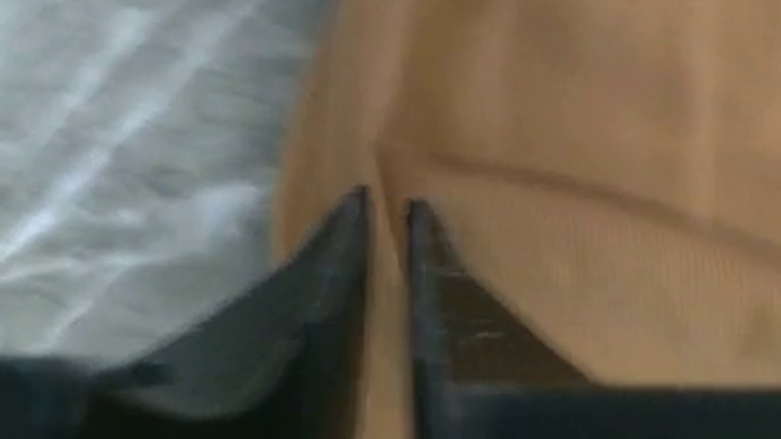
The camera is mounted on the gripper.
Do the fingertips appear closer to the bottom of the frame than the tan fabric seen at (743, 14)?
Yes.

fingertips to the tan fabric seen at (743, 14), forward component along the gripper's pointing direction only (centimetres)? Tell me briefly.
Roughly 7 cm ahead of the tips.

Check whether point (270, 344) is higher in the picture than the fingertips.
No.

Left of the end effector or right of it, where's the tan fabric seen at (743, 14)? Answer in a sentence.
I'm going with right.

